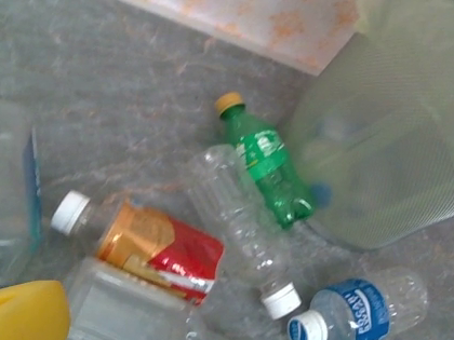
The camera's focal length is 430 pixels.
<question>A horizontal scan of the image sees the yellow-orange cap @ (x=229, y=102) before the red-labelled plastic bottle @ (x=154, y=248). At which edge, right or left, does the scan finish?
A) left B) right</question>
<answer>A) left</answer>
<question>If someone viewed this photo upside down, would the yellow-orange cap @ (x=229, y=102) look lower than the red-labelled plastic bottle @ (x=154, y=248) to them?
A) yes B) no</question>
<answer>A) yes</answer>
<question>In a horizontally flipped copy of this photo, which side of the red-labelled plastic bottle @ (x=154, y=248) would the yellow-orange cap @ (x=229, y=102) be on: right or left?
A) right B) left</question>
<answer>B) left</answer>
